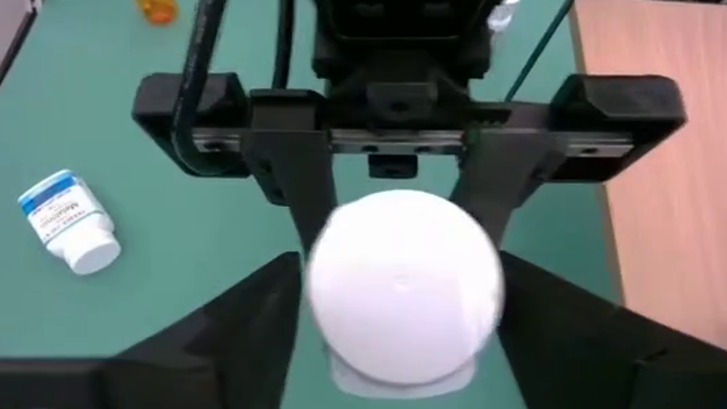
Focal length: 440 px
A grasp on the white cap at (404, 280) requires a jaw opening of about 3.8 cm.
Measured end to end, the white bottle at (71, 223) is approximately 8.9 cm.
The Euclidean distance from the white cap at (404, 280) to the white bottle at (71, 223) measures 36.3 cm.
